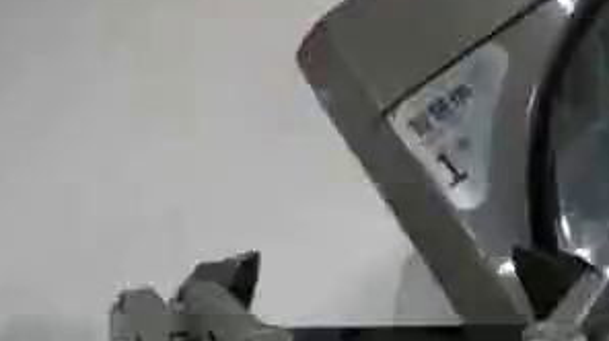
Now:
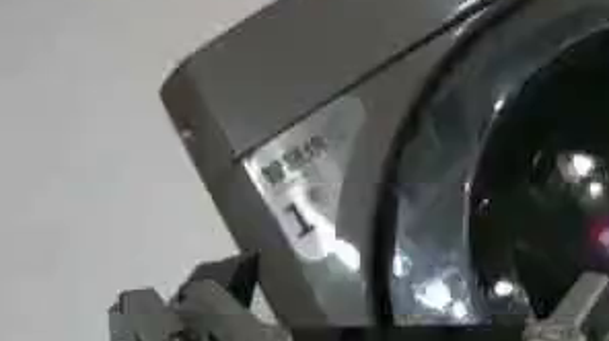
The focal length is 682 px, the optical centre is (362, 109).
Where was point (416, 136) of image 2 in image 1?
[566, 79]
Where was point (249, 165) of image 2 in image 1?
[394, 118]
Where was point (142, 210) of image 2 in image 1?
[259, 195]
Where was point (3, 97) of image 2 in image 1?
[121, 93]
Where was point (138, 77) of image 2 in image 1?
[247, 66]
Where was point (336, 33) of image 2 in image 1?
out of view
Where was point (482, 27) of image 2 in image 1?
out of view
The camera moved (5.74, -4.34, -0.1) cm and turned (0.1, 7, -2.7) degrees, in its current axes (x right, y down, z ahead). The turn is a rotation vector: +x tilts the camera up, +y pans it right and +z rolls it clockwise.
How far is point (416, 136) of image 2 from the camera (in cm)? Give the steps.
Same point in image 1: (566, 79)
Lens distortion: small
Without the rotation = (566, 79) rotated by (-0.1, -7, 2.7) degrees = (479, 88)
Parallax in x = 479 − 416 = 63 px
Pixels from centre = 479 − 362 = 117 px
Depth = (focal length × move right − pixels from centre × move ahead) ÷ parallax = (682 × 5.74 − 117 × (-0.1)) ÷ 63 = (3914.68 − (-11.7)) ÷ 63 = 3926.38 ÷ 63 = 62.3 cm
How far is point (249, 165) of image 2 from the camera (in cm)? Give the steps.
Same point in image 1: (394, 118)
Lens distortion: small
Without the rotation = (394, 118) rotated by (-0.1, -7, 2.7) degrees = (310, 119)
Parallax in x = 310 − 249 = 61 px
Pixels from centre = 310 − 362 = -52 px
Depth = (focal length × move right − pixels from centre × move ahead) ÷ parallax = (682 × 5.74 − (-52) × (-0.1)) ÷ 61 = (3914.68 − 5.2) ÷ 61 = 3909.48 ÷ 61 = 64.1 cm
